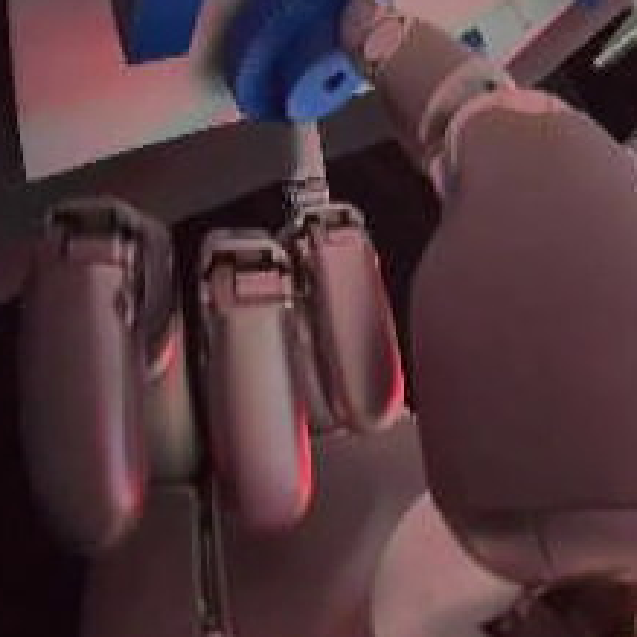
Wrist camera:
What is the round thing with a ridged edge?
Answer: It is a blue gear-like disc.
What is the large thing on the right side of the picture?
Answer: It is the thick, smooth thumb of a robot hand.
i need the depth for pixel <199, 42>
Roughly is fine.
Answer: Around 0.10 m.
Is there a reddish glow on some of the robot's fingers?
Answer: Yes, some of the fingers have a reddish glow along their edges.
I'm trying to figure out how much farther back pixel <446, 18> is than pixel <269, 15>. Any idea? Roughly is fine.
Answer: 0.08 m, approximately.
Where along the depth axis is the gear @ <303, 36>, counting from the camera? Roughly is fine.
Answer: About 0.10 m.
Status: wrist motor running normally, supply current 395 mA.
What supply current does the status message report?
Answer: The reported supply current is 395 mA.
